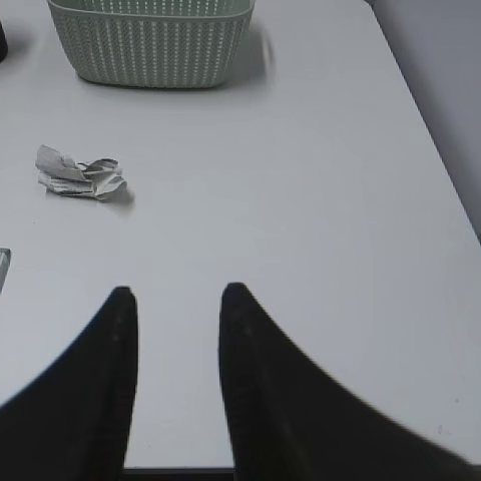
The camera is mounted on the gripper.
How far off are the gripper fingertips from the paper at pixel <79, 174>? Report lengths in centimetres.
30.2 centimetres
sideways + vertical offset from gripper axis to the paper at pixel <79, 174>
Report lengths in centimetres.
7.8 centimetres left; 5.8 centimetres down
